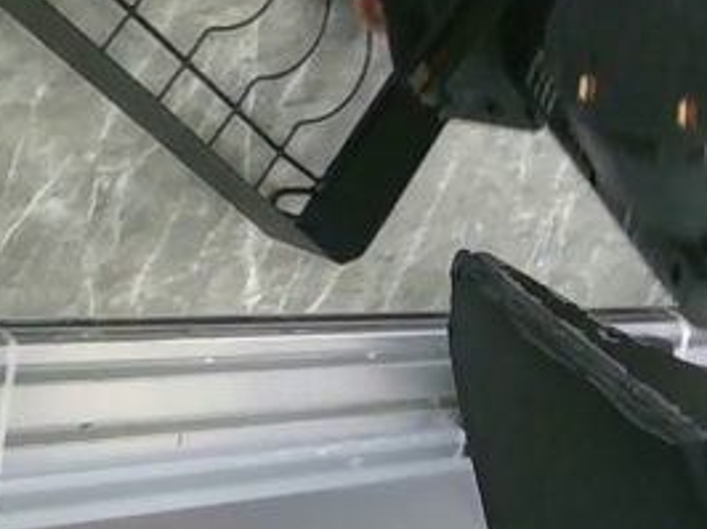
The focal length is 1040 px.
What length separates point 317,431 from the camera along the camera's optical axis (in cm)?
58.2

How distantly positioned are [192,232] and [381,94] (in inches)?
4.58

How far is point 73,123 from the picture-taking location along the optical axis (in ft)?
1.434

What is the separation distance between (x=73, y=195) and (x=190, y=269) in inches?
2.98

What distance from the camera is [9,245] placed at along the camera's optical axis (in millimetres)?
432

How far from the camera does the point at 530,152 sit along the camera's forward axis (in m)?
0.645

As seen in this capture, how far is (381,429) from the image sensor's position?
2.022ft

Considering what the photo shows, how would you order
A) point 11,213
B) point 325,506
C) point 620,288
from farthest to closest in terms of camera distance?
point 620,288
point 325,506
point 11,213

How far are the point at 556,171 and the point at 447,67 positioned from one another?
326mm

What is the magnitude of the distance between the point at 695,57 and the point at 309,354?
35.9cm

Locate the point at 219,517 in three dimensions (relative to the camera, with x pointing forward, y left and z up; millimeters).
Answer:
(548, 70, -129)

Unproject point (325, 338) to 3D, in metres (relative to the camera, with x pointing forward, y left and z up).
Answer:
(0.568, 0.016, -0.039)

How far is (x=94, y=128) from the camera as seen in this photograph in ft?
1.460

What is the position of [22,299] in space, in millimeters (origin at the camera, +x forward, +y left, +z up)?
(443, 144, -16)

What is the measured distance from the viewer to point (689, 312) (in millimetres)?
297

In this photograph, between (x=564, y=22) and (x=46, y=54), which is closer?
(x=564, y=22)

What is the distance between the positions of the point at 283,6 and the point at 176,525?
0.862ft

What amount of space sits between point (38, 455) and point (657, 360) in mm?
405

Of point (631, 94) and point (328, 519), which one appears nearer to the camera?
point (631, 94)

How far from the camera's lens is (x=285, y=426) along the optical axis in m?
0.565

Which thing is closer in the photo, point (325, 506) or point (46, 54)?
point (46, 54)

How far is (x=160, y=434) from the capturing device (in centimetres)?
51.1

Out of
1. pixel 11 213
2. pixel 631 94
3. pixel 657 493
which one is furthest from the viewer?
pixel 11 213
